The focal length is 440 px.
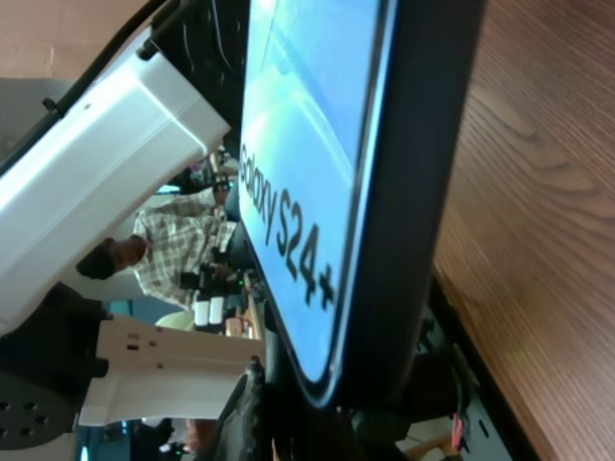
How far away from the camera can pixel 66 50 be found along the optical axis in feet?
2.08

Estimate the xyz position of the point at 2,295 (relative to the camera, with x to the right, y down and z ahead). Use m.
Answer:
(-0.156, 0.033, 0.215)

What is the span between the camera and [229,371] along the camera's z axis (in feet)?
1.01

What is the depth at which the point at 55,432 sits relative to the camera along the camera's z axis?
0.25 metres

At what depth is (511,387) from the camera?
15.71 inches

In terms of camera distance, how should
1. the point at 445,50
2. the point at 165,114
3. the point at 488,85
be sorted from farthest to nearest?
the point at 488,85
the point at 165,114
the point at 445,50

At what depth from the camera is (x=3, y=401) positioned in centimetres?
23.3

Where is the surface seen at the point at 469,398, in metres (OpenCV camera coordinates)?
(0.154, 0.160, 0.416)

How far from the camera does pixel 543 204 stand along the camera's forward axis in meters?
0.35

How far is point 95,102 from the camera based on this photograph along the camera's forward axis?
191mm

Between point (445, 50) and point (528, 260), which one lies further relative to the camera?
point (528, 260)

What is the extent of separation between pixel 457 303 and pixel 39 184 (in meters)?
0.41

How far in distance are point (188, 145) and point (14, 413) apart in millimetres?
185

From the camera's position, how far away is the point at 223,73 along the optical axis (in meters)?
0.19

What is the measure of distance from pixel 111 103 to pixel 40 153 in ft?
0.14

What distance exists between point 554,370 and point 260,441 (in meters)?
0.36

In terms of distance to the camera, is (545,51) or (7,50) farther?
(7,50)

